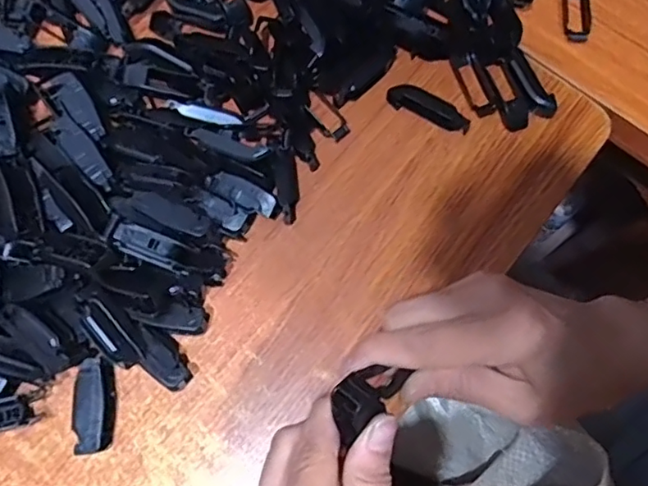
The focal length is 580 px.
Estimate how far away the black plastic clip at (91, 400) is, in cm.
31.5
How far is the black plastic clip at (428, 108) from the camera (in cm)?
37.5
